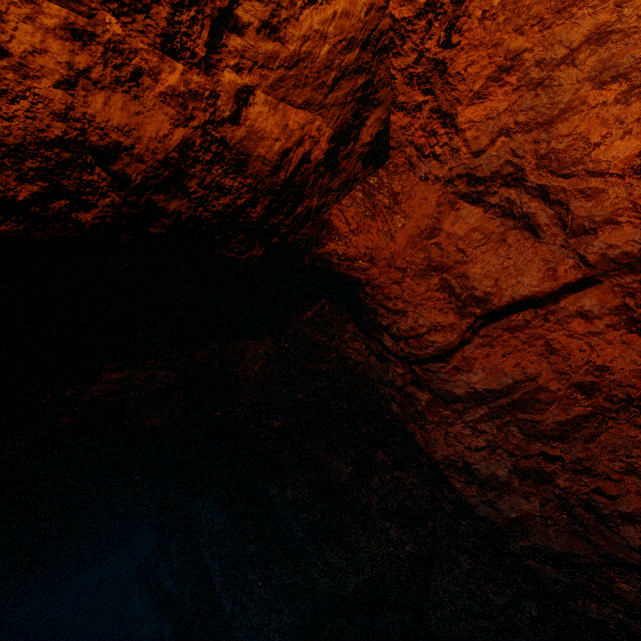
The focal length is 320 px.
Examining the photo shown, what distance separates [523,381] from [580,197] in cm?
90

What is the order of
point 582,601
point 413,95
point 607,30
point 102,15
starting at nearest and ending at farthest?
point 102,15, point 607,30, point 413,95, point 582,601

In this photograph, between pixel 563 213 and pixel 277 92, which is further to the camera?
pixel 563 213

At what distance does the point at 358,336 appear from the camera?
246cm

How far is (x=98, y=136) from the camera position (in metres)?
1.12

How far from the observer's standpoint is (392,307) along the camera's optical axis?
205 centimetres

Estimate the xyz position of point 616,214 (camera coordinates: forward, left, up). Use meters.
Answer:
(1.34, -1.24, 0.44)

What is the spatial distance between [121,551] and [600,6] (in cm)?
882

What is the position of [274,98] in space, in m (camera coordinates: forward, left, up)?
(1.40, 0.20, 0.97)

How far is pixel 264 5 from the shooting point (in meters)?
1.19

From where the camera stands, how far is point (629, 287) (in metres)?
1.37

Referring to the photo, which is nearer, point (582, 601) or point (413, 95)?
point (413, 95)

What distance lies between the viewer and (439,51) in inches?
57.5

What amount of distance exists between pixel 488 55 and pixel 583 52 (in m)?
0.36

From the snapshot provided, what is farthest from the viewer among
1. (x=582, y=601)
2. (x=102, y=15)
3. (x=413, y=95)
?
(x=582, y=601)

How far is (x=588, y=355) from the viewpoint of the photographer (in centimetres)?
150

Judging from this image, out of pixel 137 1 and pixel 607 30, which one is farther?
pixel 607 30

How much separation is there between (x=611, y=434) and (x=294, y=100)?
2.13 meters

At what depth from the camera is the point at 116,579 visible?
643cm

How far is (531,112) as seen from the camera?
1.48 m

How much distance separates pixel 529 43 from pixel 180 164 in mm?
1576

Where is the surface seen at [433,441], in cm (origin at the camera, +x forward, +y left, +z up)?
(217, -76, -82)

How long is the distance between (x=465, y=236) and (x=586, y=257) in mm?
575
